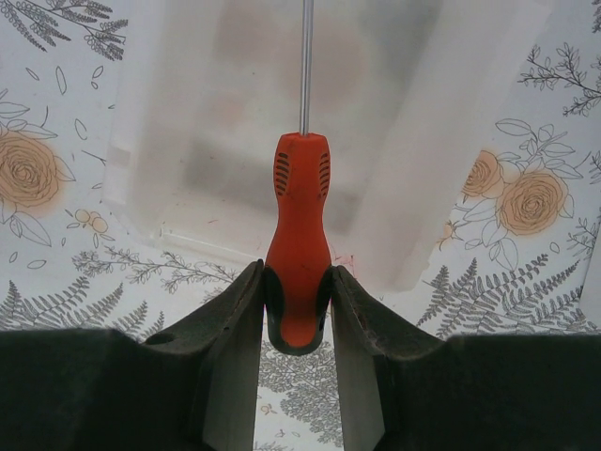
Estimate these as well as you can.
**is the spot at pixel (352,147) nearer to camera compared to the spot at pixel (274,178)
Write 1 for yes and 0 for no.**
0

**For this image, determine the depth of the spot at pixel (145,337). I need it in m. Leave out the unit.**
0.245

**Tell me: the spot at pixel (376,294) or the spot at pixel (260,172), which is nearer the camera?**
spot at pixel (260,172)

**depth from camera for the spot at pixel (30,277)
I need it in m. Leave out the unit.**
0.226

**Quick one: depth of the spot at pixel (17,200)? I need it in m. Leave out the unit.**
0.208

